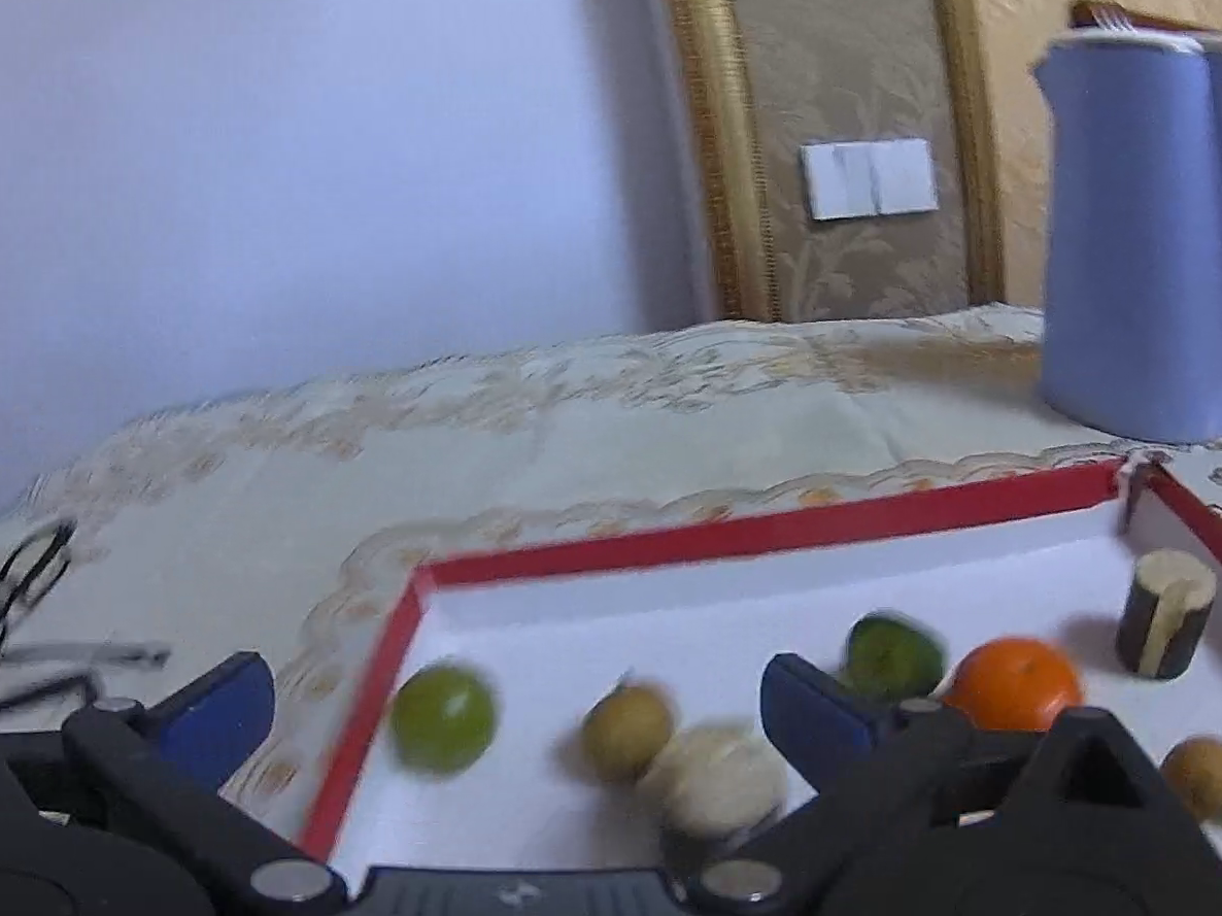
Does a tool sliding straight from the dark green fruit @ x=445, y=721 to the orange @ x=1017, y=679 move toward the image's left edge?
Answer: no
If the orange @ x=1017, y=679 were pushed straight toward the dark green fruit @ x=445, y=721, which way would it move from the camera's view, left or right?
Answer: left
